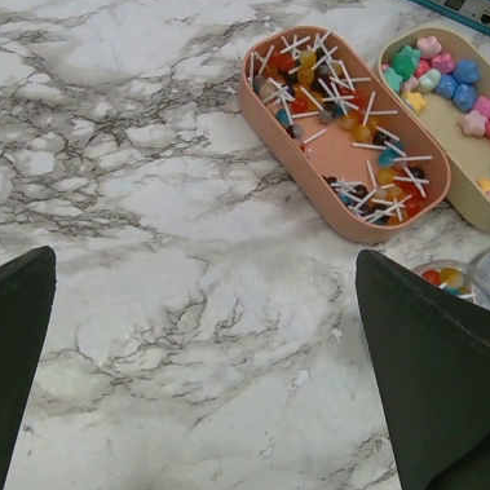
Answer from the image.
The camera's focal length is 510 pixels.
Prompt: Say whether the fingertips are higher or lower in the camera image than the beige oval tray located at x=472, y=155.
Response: Lower.

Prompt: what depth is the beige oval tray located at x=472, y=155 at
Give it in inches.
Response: Approximately 18 in.

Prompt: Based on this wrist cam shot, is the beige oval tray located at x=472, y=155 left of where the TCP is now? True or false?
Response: false

